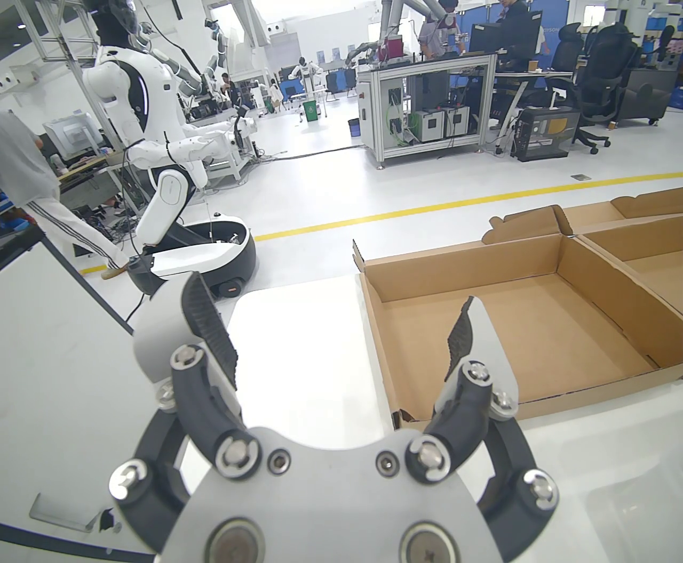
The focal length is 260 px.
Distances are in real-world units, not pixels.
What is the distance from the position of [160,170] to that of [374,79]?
2105mm

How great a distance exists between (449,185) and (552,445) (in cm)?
241.2

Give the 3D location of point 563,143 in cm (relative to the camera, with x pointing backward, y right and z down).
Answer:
(-236.4, 232.3, -140.5)

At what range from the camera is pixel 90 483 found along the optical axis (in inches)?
14.96

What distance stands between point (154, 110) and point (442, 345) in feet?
4.674

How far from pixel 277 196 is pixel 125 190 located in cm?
191.8

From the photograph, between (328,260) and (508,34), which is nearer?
(328,260)

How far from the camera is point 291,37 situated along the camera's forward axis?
500.0 centimetres

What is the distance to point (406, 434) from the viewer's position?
6.4 cm

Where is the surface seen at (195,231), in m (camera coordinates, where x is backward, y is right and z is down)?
(-1.651, -0.887, -0.350)

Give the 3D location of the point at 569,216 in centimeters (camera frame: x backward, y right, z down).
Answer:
(-56.2, 55.5, -15.9)

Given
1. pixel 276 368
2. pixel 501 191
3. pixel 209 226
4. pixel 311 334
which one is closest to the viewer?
pixel 276 368

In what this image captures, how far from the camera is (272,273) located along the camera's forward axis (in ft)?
5.675

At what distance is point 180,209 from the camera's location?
1359 mm

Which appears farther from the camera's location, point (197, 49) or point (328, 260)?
point (197, 49)

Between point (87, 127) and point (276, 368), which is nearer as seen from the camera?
point (276, 368)

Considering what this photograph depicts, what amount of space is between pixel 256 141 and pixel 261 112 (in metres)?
2.134

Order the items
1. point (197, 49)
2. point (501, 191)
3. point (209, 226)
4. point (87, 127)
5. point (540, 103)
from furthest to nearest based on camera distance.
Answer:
point (197, 49) > point (87, 127) > point (540, 103) > point (501, 191) > point (209, 226)

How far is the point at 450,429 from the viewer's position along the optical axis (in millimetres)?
66

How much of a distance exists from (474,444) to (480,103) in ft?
11.521

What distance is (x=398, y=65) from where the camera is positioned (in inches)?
90.29

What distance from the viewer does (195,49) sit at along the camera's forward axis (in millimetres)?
3617

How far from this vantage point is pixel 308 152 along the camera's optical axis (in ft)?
12.206
